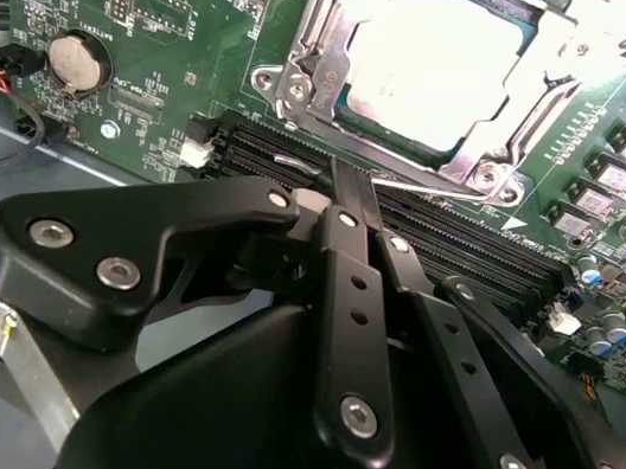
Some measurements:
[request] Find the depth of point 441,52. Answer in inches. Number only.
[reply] 5.4
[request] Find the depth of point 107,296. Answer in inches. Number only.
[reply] 2.7
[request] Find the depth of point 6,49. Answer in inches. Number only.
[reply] 6.6
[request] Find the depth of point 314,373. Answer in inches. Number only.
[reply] 2.8
